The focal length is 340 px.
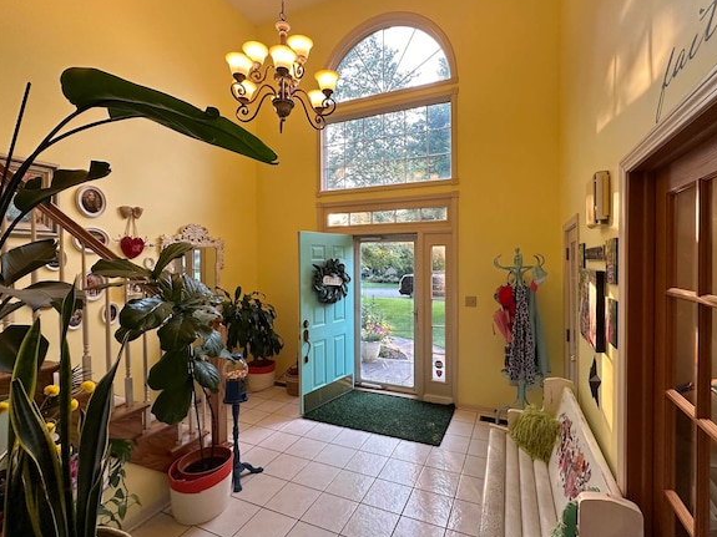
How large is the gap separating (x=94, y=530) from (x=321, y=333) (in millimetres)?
3043

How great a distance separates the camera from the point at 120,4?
3.30 metres

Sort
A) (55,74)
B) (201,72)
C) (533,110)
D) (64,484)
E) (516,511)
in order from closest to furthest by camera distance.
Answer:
(64,484), (516,511), (55,74), (533,110), (201,72)

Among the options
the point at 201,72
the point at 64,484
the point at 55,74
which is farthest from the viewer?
the point at 201,72

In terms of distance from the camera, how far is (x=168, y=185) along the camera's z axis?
3759 mm

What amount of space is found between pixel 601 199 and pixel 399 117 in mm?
3015

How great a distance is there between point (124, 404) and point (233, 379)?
2.12 ft

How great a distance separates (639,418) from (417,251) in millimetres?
2845

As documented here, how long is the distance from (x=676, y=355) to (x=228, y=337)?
3.95 meters

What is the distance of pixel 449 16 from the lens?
370 centimetres

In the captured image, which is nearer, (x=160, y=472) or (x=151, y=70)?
(x=160, y=472)

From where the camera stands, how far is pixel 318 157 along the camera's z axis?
443 cm

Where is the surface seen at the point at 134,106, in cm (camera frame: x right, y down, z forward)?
(-55, -40, 84)

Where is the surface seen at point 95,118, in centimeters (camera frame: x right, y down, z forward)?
(-240, -137, 316)

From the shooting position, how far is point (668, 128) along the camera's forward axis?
923mm

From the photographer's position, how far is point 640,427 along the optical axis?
1274 millimetres

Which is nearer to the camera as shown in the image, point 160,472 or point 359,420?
point 160,472

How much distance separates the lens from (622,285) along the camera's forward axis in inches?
51.1

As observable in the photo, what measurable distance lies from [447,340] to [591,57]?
2.84 meters

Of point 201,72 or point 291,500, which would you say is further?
point 201,72

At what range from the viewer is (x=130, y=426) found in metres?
2.02

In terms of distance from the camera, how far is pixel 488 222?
11.8ft

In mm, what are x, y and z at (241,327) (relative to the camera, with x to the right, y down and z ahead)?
(-1365, 679, 4024)
